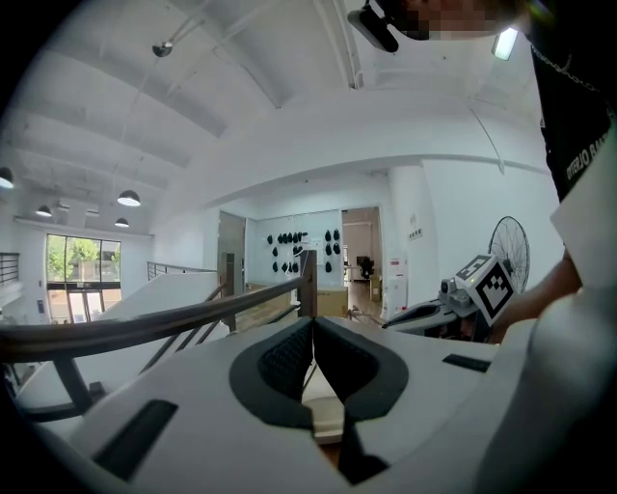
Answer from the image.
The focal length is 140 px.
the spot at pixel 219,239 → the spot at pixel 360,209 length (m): 3.46
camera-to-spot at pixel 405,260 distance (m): 2.01
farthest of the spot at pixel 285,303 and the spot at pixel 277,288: spot at pixel 285,303
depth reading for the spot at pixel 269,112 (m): 1.81
